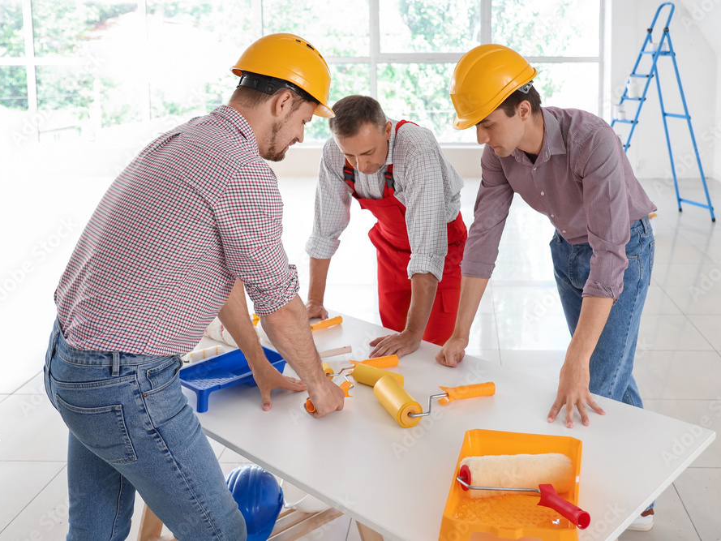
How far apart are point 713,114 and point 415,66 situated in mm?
3854

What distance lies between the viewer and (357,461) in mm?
1400

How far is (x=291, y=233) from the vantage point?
6.11 m

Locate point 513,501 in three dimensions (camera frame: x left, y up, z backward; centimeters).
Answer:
(-29, -43, -125)

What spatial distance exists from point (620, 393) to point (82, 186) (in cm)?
777

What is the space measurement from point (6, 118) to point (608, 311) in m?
10.2

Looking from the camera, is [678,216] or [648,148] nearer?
[678,216]

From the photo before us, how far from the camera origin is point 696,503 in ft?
7.59

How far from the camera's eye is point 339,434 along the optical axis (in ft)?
4.98

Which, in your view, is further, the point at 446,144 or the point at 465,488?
the point at 446,144

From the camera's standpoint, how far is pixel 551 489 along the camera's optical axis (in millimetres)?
1194

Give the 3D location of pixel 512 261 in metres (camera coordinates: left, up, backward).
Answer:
(-1.23, 0.07, -5.37)

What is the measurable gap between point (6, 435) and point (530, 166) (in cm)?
246

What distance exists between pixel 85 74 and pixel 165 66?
1168 mm

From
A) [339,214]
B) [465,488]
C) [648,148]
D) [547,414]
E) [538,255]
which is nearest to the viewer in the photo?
[465,488]

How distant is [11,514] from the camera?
2.39 metres

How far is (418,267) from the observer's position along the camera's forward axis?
218cm

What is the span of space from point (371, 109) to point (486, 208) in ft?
1.61

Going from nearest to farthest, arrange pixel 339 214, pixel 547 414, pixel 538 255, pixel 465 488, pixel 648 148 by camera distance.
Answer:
pixel 465 488 → pixel 547 414 → pixel 339 214 → pixel 538 255 → pixel 648 148

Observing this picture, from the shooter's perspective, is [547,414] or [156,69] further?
[156,69]

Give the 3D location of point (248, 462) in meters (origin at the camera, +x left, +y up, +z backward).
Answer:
(0.46, -0.78, -2.72)

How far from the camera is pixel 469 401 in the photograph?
164 centimetres

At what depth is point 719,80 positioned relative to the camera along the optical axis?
812 cm
